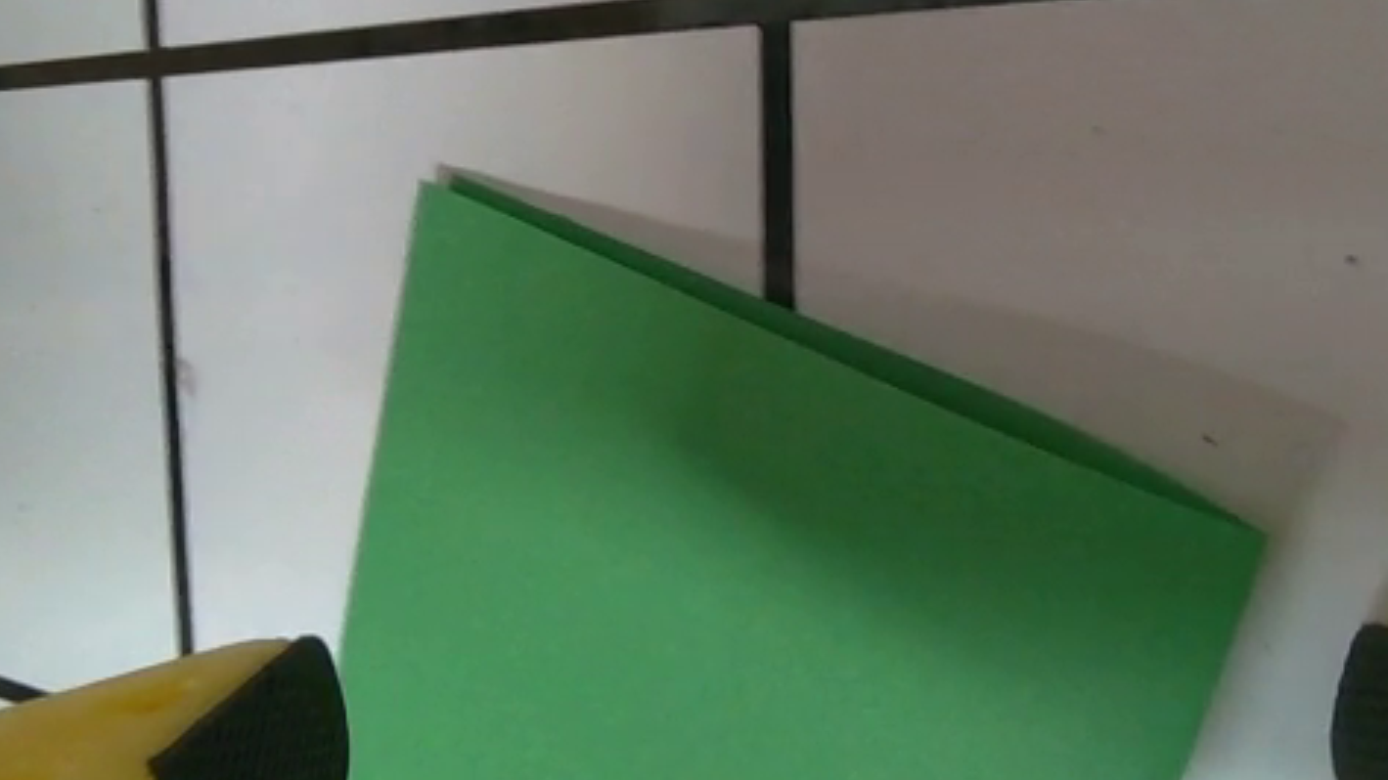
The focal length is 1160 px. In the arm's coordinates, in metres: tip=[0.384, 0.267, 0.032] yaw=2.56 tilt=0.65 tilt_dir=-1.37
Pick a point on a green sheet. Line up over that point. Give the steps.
Green sheet: pixel (767, 637)
Spot straight below the gripper: (937, 623)
Offset right in the picture ~ -0.018 m
Offset up in the picture ~ -0.005 m
Picture right, in the arm's axes = (cos(yaw), sin(yaw)) = (cos(2.56), sin(2.56)) = (-0.836, 0.549)
Picture up, in the arm's axes = (-sin(yaw), cos(yaw)) = (-0.549, -0.836)
Move = offset right * picture right + offset up * picture up = -0.018 * (-0.836, 0.549) + (-0.005) * (-0.549, -0.836) = (0.018, -0.006) m
New position = tip + move = (0.384, 0.267) + (0.018, -0.006) = (0.402, 0.261) m
Length of the move = sqrt(0.018**2 + (-0.006)**2) = 0.019 m
Already lined up (within 0.02 m)? 0.019 < 0.02, so yes
